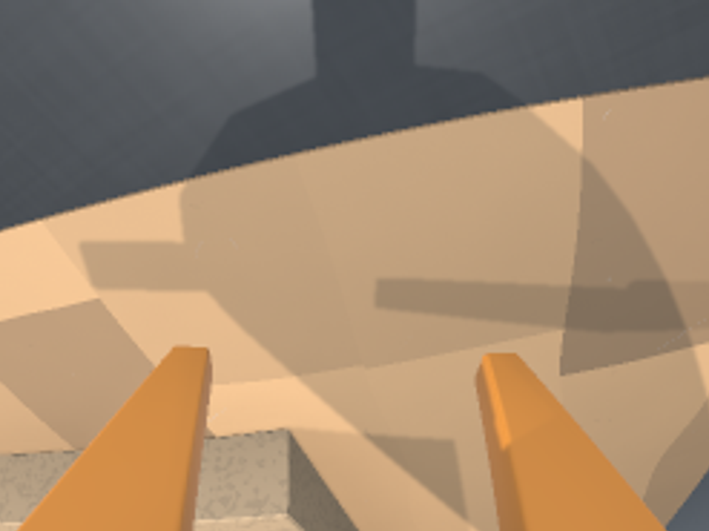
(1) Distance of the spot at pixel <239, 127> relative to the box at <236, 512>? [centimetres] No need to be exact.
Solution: approx. 12 cm
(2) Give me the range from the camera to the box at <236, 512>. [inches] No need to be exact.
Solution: approx. 7 in
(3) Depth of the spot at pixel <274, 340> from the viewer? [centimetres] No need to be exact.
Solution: approx. 15 cm
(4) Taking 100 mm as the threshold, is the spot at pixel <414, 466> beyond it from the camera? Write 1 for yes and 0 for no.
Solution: 1
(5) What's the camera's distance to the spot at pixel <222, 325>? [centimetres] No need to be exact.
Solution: approx. 15 cm
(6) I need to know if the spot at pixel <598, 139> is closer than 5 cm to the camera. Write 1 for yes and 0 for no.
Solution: 0
